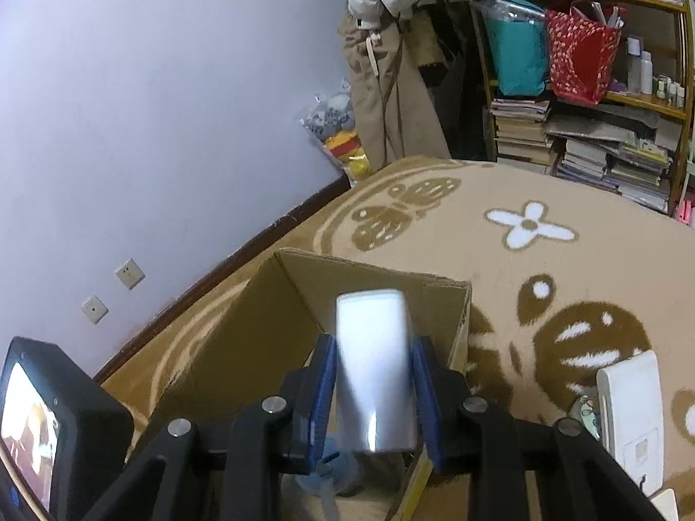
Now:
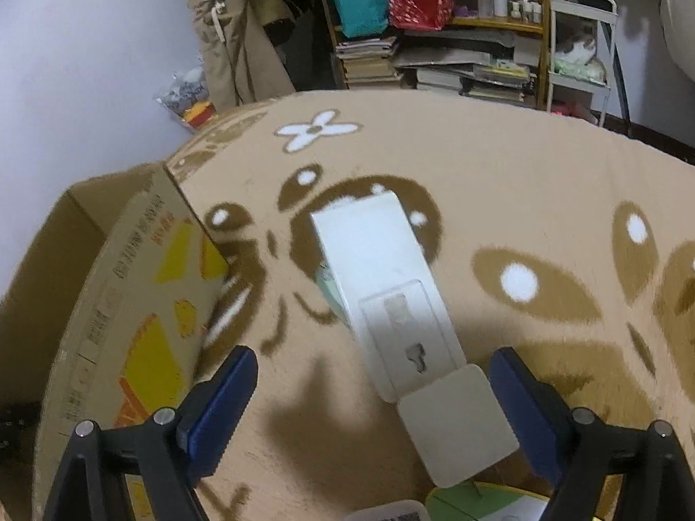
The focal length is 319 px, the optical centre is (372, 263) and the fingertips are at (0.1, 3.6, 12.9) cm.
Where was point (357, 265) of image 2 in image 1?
[628, 417]
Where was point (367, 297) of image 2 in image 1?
[630, 441]
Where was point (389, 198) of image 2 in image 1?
[650, 359]
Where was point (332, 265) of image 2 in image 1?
[613, 418]
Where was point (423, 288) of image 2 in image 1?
[657, 434]
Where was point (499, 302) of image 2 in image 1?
[682, 436]
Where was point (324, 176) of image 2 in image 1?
[558, 292]
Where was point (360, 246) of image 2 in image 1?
[634, 401]
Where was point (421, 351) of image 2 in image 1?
[643, 480]
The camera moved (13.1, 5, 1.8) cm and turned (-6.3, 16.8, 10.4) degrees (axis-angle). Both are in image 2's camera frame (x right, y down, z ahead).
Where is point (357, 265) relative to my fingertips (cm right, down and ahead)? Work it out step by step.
Match in image 1: (628, 417)
Lens distortion: too large to triangulate
Depth ≈ 15.9 cm
Right of the camera = (x - centre x) × depth / focal length = (357 - 372) × 15.9 / 319 = -0.7 cm
Down from the camera = (y - centre y) × depth / focal length = (265 - 263) × 15.9 / 319 = 0.1 cm
From the fingertips = (right, down, depth) - fingertips = (-0.7, 0.1, 15.9) - (0.1, 3.6, 12.9) = (-0.8, -3.5, 3.0) cm
Between the fingers? no
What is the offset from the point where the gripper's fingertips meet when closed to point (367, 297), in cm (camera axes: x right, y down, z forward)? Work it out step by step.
Match in image 1: (630, 441)
Lens distortion: too large to triangulate
Depth ≈ 15.6 cm
Right of the camera = (x - centre x) × depth / focal length = (367 - 372) × 15.6 / 319 = -0.2 cm
Down from the camera = (y - centre y) × depth / focal length = (297 - 263) × 15.6 / 319 = 1.7 cm
From the fingertips = (right, down, depth) - fingertips = (-0.2, 1.7, 15.6) - (0.1, 3.6, 12.9) = (-0.3, -1.9, 2.7) cm
Between the fingers? no
